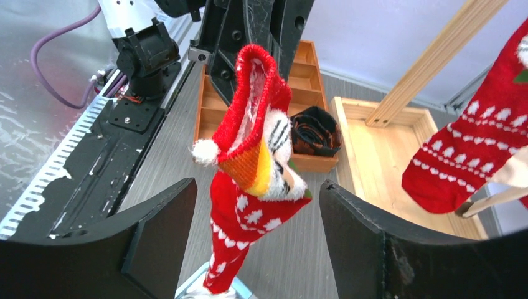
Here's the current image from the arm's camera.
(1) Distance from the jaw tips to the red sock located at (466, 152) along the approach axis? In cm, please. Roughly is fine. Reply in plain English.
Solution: Approximately 12 centimetres.
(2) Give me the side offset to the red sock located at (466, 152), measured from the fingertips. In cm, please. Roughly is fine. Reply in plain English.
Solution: Just about 24 centimetres to the right.
